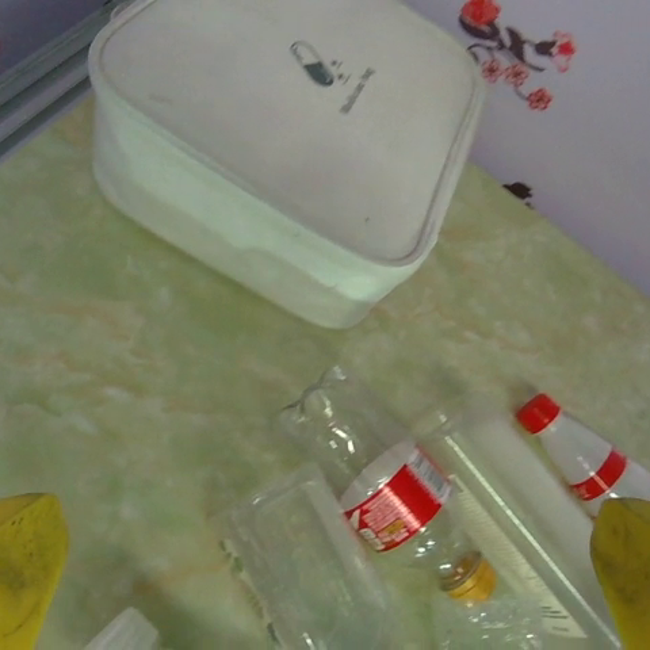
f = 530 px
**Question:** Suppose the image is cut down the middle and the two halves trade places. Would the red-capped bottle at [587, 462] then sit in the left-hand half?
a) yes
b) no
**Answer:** a) yes

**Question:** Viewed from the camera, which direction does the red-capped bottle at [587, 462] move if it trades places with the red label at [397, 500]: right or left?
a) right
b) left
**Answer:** b) left

